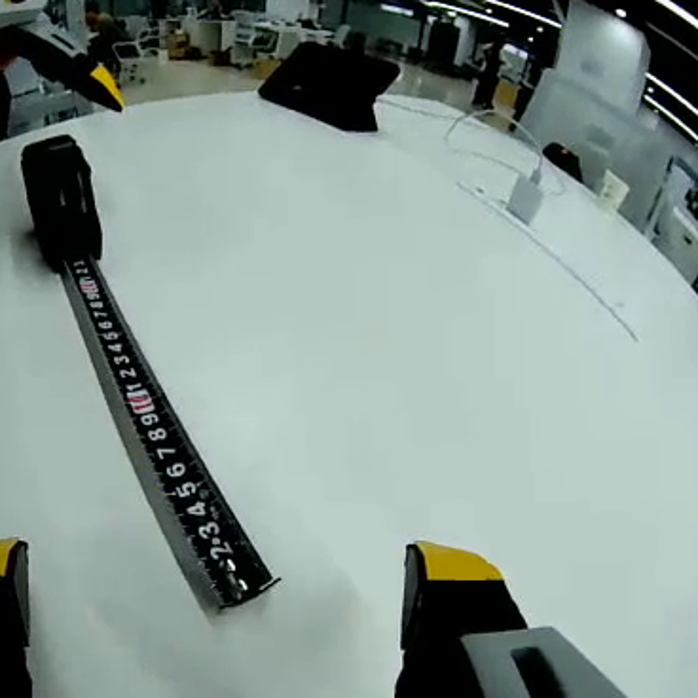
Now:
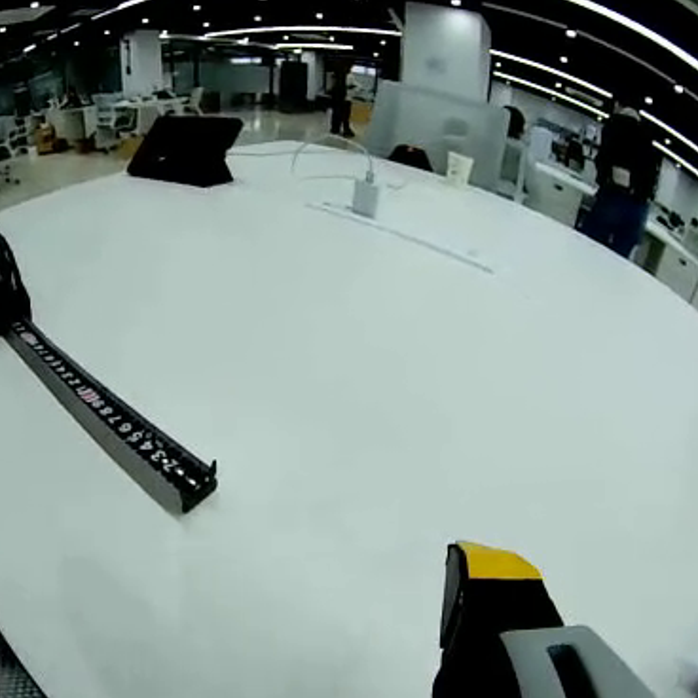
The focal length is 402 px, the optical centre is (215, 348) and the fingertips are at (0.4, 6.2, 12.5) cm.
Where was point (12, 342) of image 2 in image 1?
[68, 286]
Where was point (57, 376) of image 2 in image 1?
[103, 349]
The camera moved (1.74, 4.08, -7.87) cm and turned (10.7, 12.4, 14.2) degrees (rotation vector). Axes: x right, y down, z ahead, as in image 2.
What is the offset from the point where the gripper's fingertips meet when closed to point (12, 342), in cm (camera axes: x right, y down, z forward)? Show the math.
In image 1: (68, 286)
Lens distortion: large, but it has little effect on this depth
Corrected for the turn = (68, 286) rotated by (-10.7, -12.4, -14.2) degrees = (-42, 412)
Parallax in y = 412 - 342 = 70 px
Pixels from centre = 412 - 348 = 64 px
Depth = (focal length * move down - pixels from centre * move ahead) / parallax = (402 * 4.08 - 64 * (-7.87)) / 70 = (1640.16 - (-503.68)) / 70 = 2143.84 / 70 = 30.6 cm
Right of the camera: about -17.0 cm
Down from the camera: about -0.5 cm
Offset = (right, down, depth) - fingertips = (-17.0, -0.5, 30.6) - (0.4, 6.2, 12.5) = (-17.4, -6.7, 18.1) cm
Between the fingers? no
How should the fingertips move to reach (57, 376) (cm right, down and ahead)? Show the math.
In image 1: (103, 349)
Lens distortion: small
Corrected for the turn = (103, 349) rotated by (-10.7, -12.4, -14.2) degrees = (12, 471)
Parallax in y = 471 - 376 = 95 px
Pixels from centre = 471 - 348 = 123 px
Depth = (focal length * move down - pixels from centre * move ahead) / parallax = (402 * 4.08 - 123 * (-7.87)) / 95 = (1640.16 - (-968.01)) / 95 = 2608.17 / 95 = 27.5 cm
Right of the camera: about -11.4 cm
Down from the camera: about 2.1 cm
Offset = (right, down, depth) - fingertips = (-11.4, 2.1, 27.5) - (0.4, 6.2, 12.5) = (-11.8, -4.1, 15.0) cm
Between the fingers? no
